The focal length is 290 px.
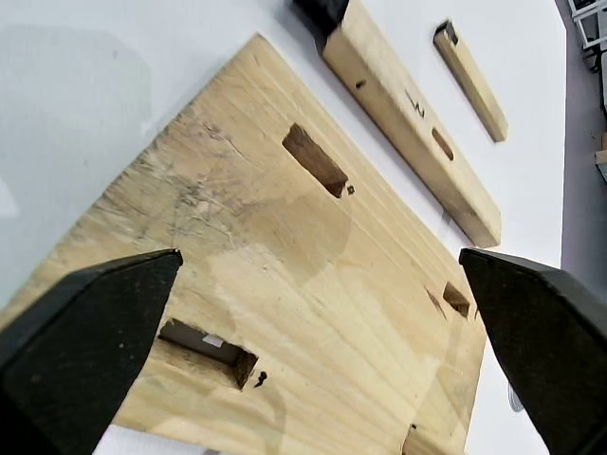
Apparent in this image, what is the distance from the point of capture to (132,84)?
4.51 inches

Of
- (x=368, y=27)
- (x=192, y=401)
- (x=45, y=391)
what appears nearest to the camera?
(x=45, y=391)

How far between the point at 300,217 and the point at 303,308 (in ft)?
0.140

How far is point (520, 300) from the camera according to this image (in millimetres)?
70

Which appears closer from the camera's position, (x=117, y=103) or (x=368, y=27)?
(x=117, y=103)

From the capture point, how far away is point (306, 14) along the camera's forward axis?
0.542 ft

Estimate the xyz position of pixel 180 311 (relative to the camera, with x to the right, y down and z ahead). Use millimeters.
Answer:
(-49, 26, 105)

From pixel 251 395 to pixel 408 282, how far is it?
10.8 centimetres

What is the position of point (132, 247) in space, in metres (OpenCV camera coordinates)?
(-0.062, 0.002, 0.099)

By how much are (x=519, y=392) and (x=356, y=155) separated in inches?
4.99

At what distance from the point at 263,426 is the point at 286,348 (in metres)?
0.031

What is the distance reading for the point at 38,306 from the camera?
0.056 meters

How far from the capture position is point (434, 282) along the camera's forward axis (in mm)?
188

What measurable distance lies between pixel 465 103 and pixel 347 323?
0.777 feet

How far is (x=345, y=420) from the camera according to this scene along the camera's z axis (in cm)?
13.9

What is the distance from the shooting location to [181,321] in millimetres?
106

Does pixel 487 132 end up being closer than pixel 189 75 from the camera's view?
No

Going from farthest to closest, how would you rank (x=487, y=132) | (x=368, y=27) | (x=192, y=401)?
1. (x=487, y=132)
2. (x=368, y=27)
3. (x=192, y=401)

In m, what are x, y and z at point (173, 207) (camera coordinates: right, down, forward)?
(-0.052, -0.013, 0.107)

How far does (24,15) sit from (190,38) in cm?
5.8

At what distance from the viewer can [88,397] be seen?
62mm

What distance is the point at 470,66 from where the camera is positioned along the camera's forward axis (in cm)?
25.8

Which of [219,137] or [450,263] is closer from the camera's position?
[219,137]
